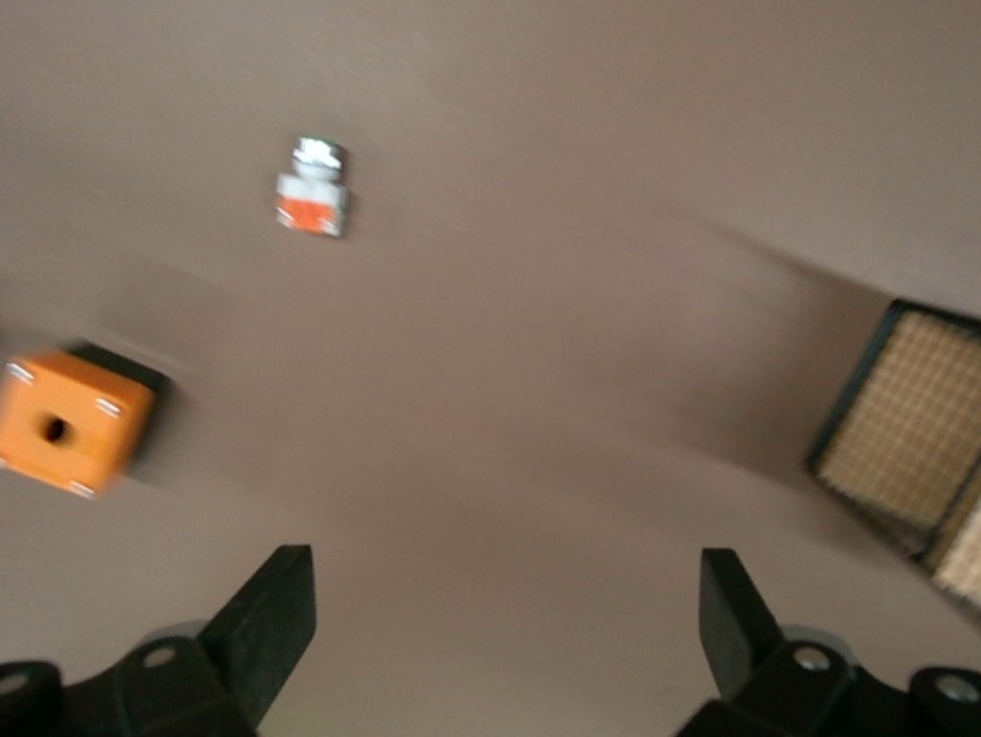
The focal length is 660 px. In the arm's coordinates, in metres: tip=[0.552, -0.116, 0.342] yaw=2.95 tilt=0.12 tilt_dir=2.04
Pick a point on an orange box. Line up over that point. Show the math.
Orange box: at (77, 405)
Going straight down, the gripper lands at: (502, 337)
Offset right in the picture ≈ -0.285 m
Offset up in the picture ≈ -0.025 m
Picture right, in the arm's axes = (cos(yaw), sin(yaw)) = (cos(2.95), sin(2.95)) = (-0.982, 0.190)
Picture up, in the arm's axes = (-sin(yaw), cos(yaw)) = (-0.190, -0.982)
Move = offset right · picture right + offset up · picture up = -0.285 · (-0.982, 0.190) + (-0.025) · (-0.190, -0.982) = (0.285, -0.030) m
New position = tip + move = (0.552, -0.116) + (0.285, -0.030) = (0.837, -0.146) m
Distance to move = √(0.285² + (-0.030)²) = 0.287 m
Already lined up (within 0.02 m)? 0.287 ≥ 0.02, so no
